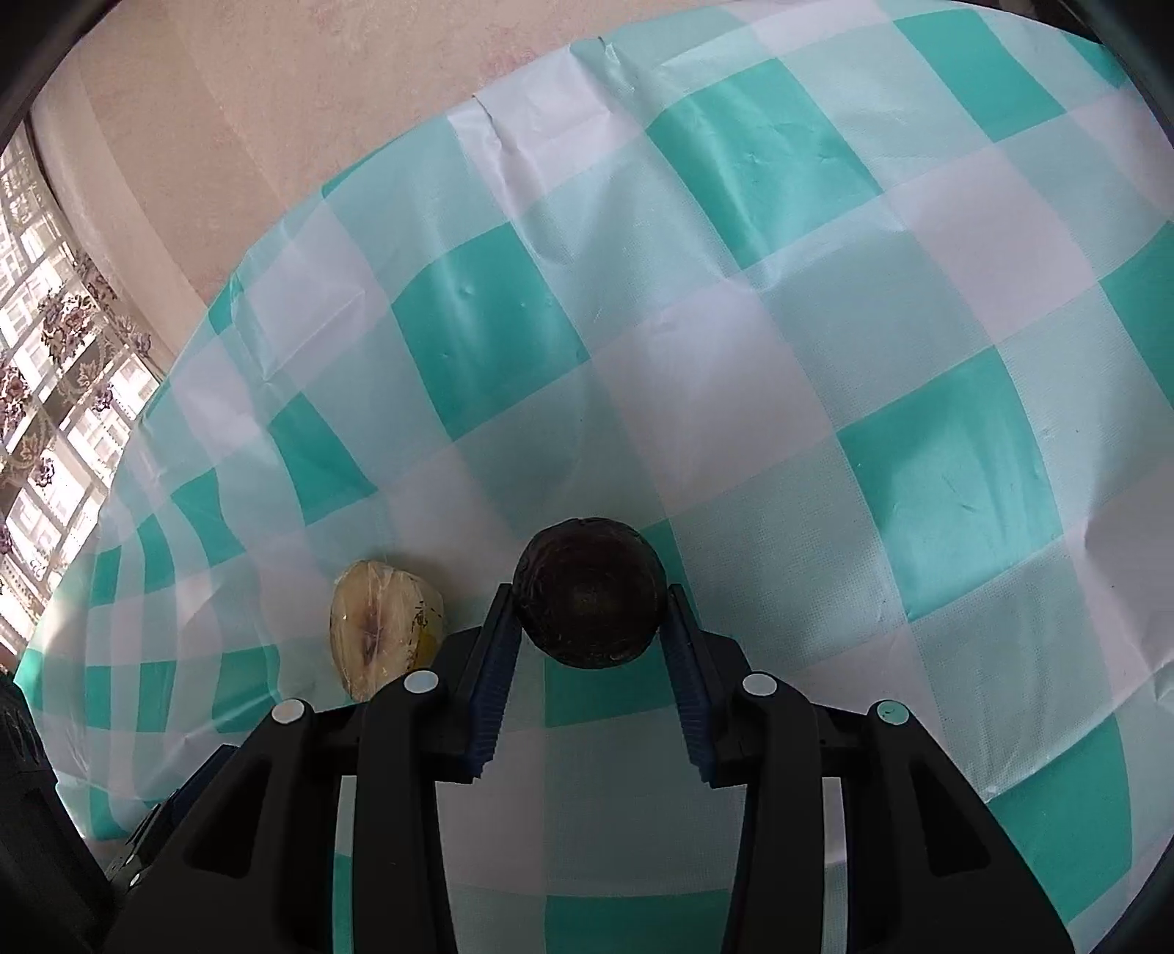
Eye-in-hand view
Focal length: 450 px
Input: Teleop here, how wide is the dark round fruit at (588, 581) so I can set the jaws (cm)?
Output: About 3.9 centimeters.
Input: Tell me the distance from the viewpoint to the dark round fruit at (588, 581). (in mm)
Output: About 110 millimeters.
